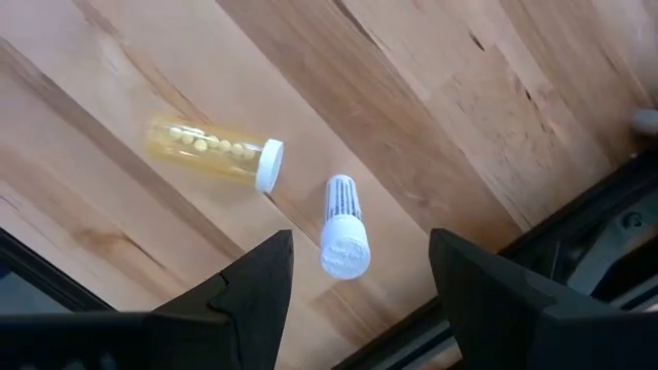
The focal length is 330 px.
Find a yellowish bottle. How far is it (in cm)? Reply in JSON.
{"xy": [241, 157], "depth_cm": 17.8}
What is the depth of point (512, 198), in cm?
18.9
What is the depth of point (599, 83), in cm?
16.8
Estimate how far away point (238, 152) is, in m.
0.177
